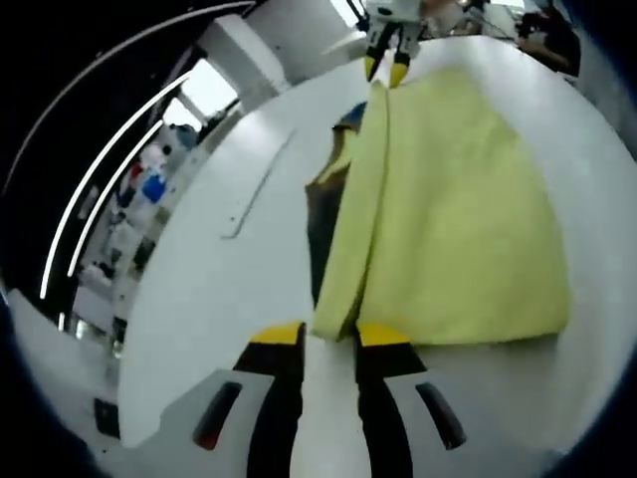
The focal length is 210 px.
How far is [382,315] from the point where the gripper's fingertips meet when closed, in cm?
3.7

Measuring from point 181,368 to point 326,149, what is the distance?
36.7 centimetres

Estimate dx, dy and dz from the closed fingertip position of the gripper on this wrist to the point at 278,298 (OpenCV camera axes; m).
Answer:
(-0.040, 0.007, 0.053)

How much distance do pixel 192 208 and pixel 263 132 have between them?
0.937ft

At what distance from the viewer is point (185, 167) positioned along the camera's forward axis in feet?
5.869

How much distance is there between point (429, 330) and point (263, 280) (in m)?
0.157

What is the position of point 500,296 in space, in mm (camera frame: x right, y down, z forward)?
(96, 35, 84)

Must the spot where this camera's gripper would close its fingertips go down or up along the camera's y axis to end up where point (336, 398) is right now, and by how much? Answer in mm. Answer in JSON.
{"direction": "down", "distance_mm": 57}

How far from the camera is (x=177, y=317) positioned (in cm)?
25.9

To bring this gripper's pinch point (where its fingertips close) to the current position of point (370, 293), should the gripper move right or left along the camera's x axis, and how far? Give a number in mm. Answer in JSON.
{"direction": "right", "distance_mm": 30}

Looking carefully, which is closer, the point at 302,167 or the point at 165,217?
the point at 302,167

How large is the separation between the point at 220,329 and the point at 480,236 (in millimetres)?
252

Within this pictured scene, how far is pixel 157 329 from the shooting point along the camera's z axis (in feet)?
0.934

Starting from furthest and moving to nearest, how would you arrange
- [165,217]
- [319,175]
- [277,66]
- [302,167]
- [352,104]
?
[277,66]
[165,217]
[352,104]
[302,167]
[319,175]

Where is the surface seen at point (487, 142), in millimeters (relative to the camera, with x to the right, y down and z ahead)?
(144, -81, 136)

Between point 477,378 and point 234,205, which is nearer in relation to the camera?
point 477,378

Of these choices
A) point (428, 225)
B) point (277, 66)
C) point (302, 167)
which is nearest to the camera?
point (428, 225)

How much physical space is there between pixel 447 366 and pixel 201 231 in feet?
1.403

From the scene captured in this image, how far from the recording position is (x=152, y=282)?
0.426 m

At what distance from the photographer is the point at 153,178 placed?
1620 mm

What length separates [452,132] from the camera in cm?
16.2

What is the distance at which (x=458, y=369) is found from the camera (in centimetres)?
8.2

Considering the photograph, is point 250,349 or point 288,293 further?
point 288,293

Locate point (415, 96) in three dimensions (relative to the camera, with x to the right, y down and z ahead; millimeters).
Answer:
(119, -184, 222)

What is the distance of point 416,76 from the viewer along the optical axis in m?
0.279

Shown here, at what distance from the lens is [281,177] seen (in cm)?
29.4

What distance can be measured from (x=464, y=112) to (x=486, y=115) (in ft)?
0.088
